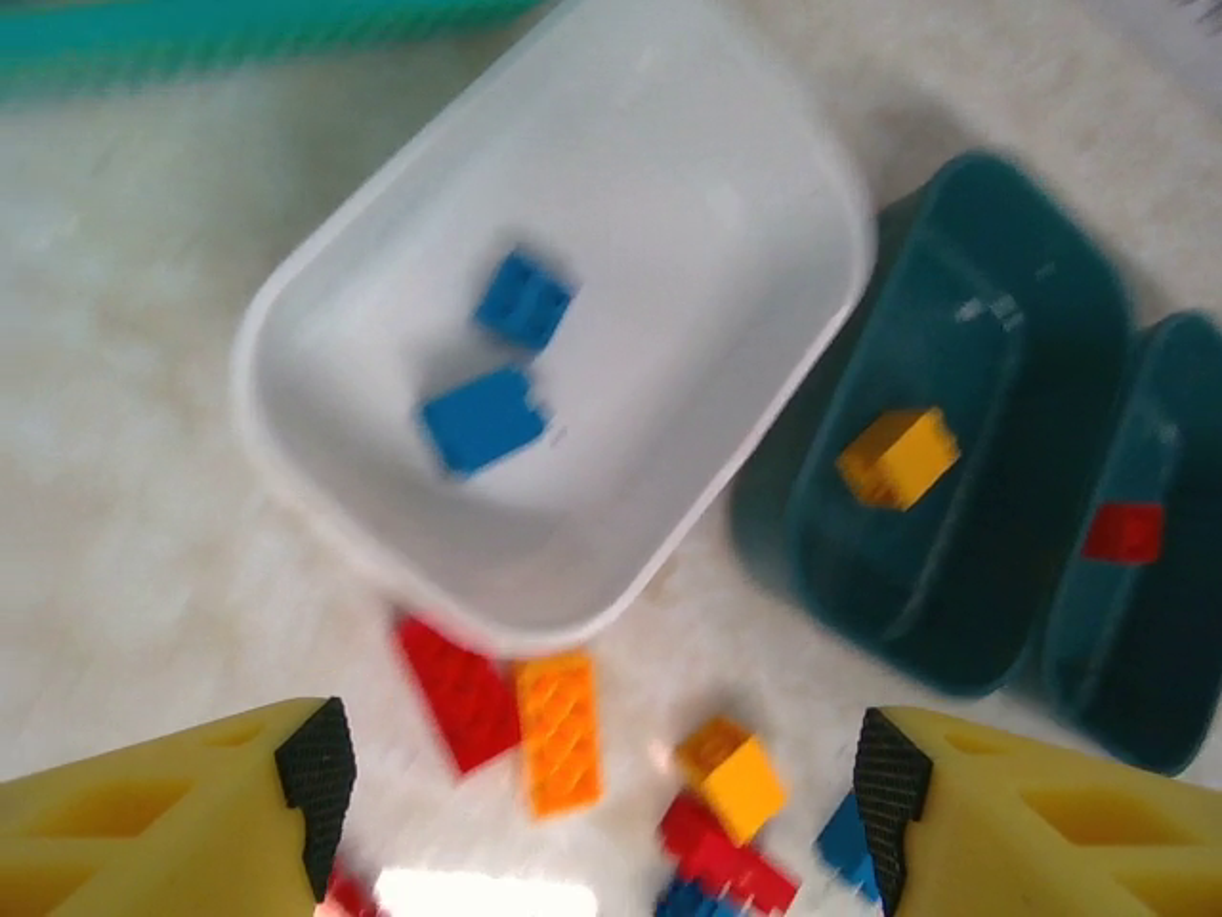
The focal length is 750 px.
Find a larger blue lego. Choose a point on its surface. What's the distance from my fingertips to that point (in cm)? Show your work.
Where the fingertips would meet: at (604, 739), depth: about 9.4 cm
Larger blue lego: at (482, 421), depth: about 28.3 cm
Ahead = object depth - fingertip depth = 28.3 - 9.4 = 18.9 cm
Right of the fingertips: about -4.4 cm
Down from the fingertips: about -5.1 cm
Straight-line distance = sqrt(ahead^2 + right^2 + down^2) = sqrt(18.9^2 + (-4.4)^2 + (-5.1)^2) = 20.1 cm
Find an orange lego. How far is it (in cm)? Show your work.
Pixel: (558, 698)
Edges: (524, 738), (596, 730)
Size in the image = sqrt((596 - 524)^2 + (738 - 730)^2) = 72 px
Actual size: about 3.1 cm
Depth = focal length * actual size / size in the image = 750 * 3.1 / 72 = 32.3 cm
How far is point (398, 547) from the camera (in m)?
0.288
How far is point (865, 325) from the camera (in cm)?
31.6
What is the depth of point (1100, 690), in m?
0.467
